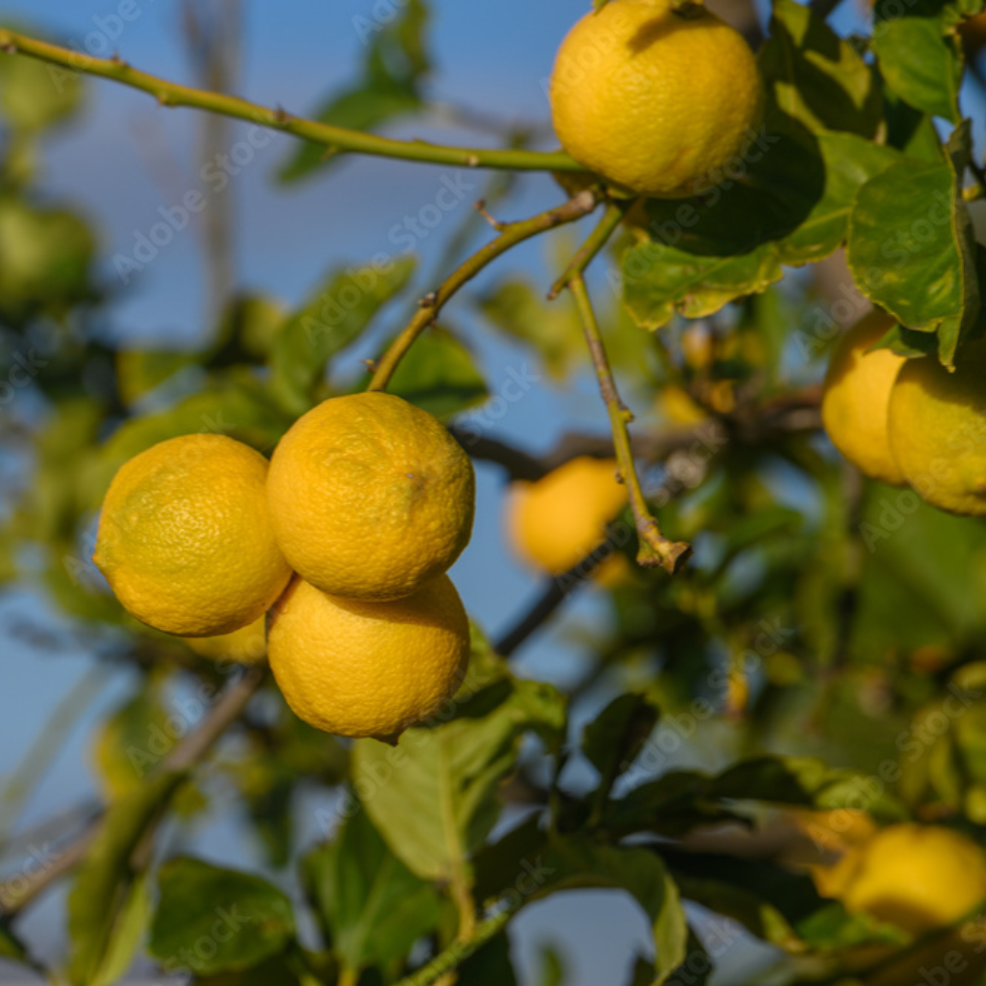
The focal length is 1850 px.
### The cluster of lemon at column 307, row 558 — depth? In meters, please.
0.513 m from the camera.

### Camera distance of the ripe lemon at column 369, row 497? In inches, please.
Depth: 19.7 in.

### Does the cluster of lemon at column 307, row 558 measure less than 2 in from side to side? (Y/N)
N

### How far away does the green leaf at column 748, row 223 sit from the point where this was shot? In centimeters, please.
Approximately 59.8 cm.

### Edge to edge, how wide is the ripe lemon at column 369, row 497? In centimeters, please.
5.8 cm

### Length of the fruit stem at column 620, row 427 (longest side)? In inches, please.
It comes to about 3.6 in.

